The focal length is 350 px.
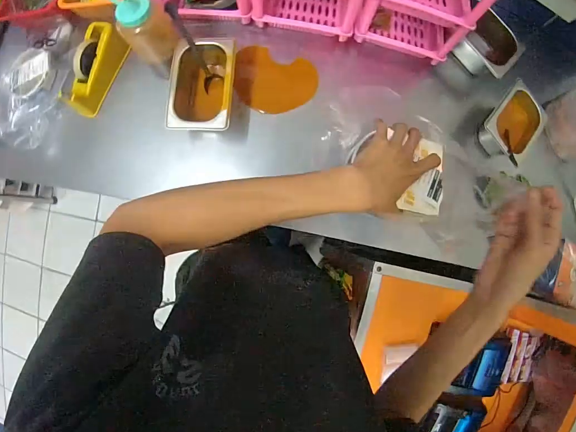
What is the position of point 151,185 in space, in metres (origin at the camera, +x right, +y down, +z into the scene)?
(-0.255, -0.061, 0.614)

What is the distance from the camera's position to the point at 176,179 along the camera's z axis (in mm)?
608

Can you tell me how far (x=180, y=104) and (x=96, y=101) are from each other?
0.619ft

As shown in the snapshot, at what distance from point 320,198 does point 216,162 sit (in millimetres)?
321

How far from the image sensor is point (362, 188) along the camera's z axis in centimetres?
36.7

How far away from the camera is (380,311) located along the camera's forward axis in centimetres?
64.4

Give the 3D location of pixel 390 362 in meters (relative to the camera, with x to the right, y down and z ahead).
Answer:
(0.210, 0.277, 0.609)

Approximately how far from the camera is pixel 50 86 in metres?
0.60

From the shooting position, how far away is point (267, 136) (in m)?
0.63

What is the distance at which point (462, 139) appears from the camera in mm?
689

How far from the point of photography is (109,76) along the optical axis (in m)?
0.60

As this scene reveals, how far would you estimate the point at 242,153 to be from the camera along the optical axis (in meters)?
0.62

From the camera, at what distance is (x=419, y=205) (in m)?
0.46

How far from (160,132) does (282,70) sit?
0.896 feet

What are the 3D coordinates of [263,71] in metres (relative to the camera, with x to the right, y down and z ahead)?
(-0.040, -0.292, 0.650)
